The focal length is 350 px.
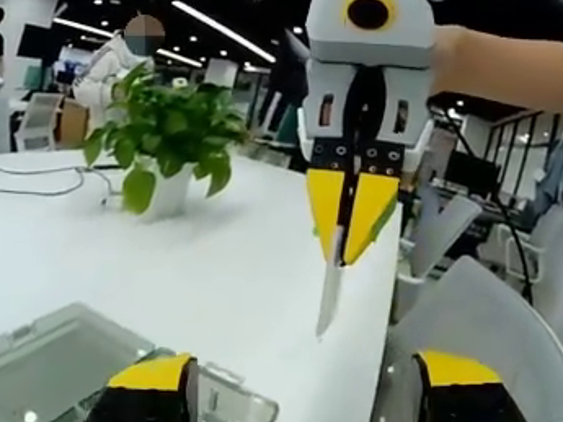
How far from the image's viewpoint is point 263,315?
0.444 metres

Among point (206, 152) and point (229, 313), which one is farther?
point (206, 152)

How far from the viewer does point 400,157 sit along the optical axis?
6.66 inches

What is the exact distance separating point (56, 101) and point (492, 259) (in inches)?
152.25

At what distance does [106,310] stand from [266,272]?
0.286 m

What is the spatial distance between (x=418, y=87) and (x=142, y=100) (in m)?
0.605

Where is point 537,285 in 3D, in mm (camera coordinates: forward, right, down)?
(2065, 1963, 591)

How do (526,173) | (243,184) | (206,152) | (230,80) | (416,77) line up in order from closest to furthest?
(416,77) → (206,152) → (243,184) → (526,173) → (230,80)

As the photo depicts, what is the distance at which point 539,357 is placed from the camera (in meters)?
0.199

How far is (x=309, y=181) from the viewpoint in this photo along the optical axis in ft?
0.582

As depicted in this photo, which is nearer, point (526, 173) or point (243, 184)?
point (243, 184)

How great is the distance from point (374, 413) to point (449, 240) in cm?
107.1

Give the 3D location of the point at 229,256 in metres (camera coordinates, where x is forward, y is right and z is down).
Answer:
(0.605, -0.093, 0.081)

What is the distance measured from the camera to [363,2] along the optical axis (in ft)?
0.505

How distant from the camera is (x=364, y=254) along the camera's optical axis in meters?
0.789

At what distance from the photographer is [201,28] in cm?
494.7

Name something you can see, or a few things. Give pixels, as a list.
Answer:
- clear divider (328, 300)

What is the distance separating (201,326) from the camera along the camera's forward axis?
385mm
